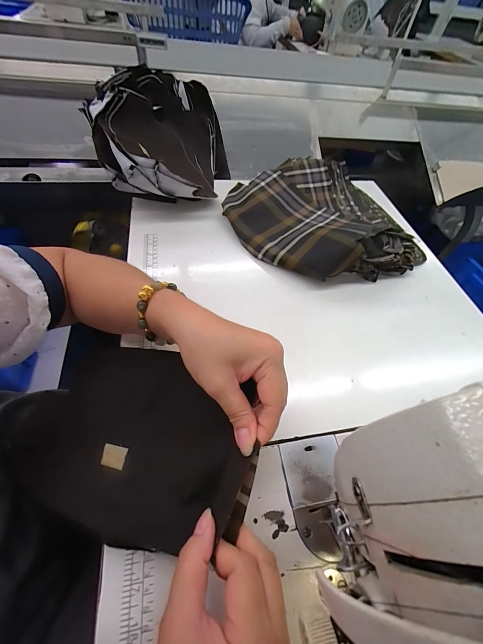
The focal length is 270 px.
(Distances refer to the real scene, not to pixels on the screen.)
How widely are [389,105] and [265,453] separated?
110.9 cm

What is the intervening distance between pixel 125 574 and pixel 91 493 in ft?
0.22

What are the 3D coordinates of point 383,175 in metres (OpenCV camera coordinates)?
(0.896, -0.931, 1.699)

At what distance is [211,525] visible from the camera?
19.5cm

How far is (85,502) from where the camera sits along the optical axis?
9.31 inches

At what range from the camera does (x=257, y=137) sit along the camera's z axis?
2.347 ft

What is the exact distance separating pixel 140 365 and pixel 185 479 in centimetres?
13.2

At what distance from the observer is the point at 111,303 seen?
0.939 feet

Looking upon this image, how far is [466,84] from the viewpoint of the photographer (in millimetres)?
852

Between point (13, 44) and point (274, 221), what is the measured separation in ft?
2.60

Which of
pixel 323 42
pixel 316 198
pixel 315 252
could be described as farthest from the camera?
pixel 323 42

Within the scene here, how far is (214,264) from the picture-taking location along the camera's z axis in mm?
428

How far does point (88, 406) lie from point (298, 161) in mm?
522

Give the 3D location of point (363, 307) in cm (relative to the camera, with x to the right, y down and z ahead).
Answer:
(18.7, -2.2, 41.1)

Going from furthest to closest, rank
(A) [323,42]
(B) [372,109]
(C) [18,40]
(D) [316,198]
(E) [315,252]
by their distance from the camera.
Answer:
(A) [323,42], (B) [372,109], (C) [18,40], (D) [316,198], (E) [315,252]

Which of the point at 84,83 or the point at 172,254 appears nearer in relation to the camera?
the point at 172,254

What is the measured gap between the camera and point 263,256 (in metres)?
0.43

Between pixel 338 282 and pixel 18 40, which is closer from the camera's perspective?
pixel 338 282

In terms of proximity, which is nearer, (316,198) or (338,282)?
(338,282)

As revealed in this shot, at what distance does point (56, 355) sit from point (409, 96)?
1297 millimetres

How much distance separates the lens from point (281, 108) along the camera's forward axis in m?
0.76

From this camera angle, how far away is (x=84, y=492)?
243 millimetres

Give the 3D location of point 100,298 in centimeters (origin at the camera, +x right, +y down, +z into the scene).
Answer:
(-15.2, -2.6, 28.9)
